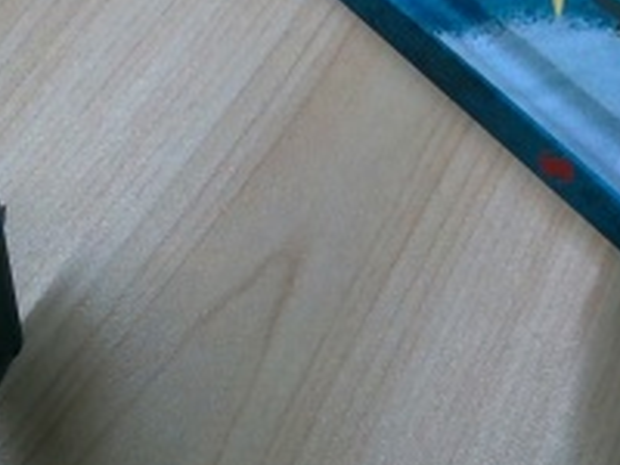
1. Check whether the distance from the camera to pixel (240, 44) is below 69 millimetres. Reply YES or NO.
NO
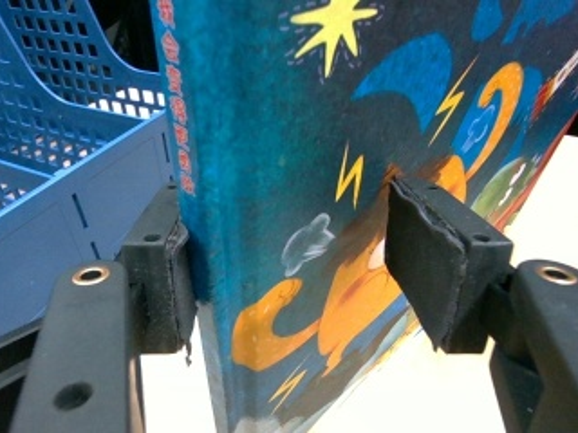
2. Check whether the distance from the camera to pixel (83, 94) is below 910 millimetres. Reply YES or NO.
YES
